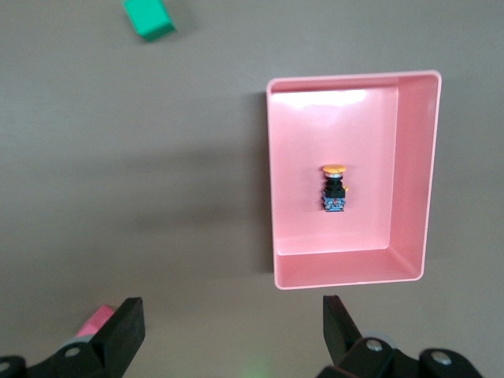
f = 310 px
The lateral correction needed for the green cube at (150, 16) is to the left.
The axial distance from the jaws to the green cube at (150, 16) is 12.0in.
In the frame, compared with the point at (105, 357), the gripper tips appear higher.
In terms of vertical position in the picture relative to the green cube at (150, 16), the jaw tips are further down.
